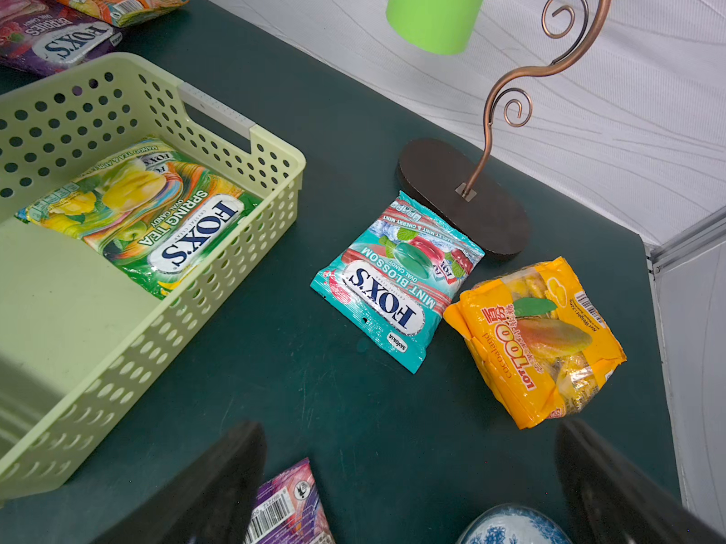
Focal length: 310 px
Input: If a radar at the camera scanned the scene, which of the teal packet near (394, 280) or the purple packet near (288, 518) would give the longer echo delay?
Output: the teal packet
Input: If I draw an arrow from the purple packet near (288, 518) to the gripper, does it point right or left?
Output: right
Input: Moving straight from the camera at a steady speed, which of the purple packet near (288, 518) or the teal packet near (394, 280) would be reached later?
Output: the teal packet
